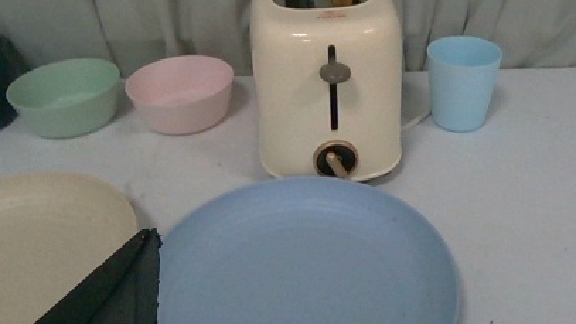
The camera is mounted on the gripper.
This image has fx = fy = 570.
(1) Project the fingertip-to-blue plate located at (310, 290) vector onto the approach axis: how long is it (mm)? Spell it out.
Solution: Two hundred fifteen millimetres.
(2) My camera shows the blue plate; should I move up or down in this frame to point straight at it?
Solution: Down.
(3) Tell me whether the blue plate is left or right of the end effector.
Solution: Left.
